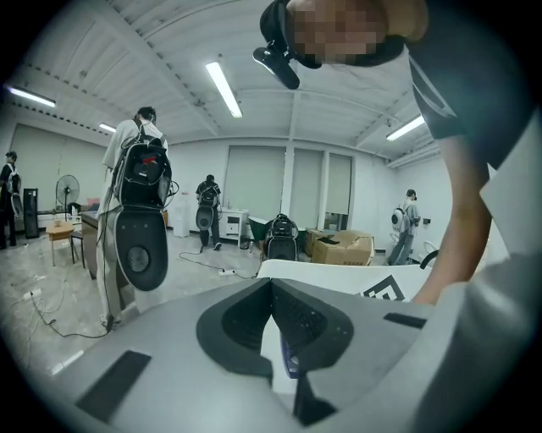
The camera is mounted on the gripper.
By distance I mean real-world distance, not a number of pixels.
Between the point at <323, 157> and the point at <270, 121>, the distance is 1.71m.
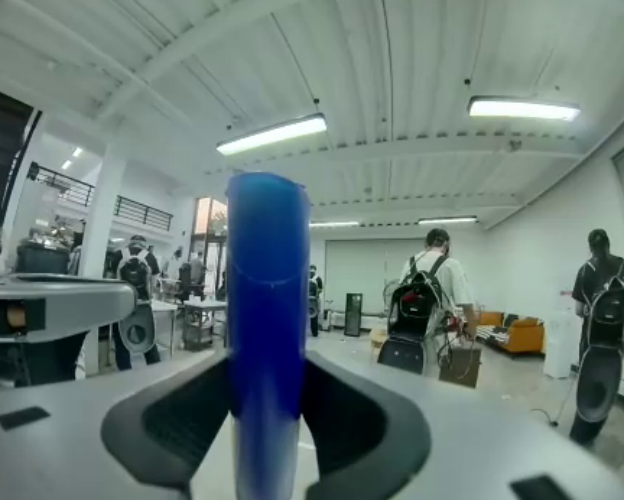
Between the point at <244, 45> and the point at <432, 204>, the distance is 4.15m.
